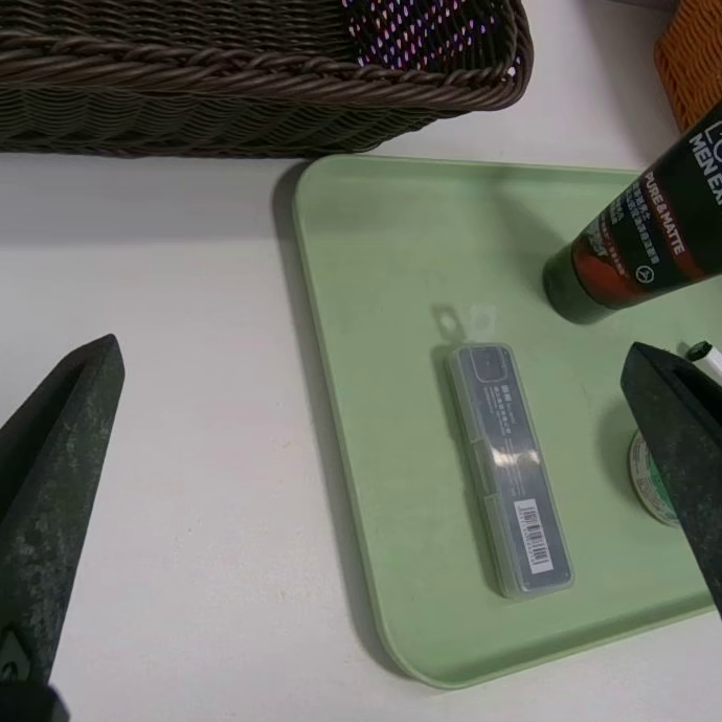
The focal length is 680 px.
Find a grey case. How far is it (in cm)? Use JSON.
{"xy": [506, 467], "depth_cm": 32.7}
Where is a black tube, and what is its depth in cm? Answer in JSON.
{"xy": [681, 216], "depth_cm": 31.9}
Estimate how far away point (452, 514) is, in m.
0.325
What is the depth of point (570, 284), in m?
0.377
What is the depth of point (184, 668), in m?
0.266
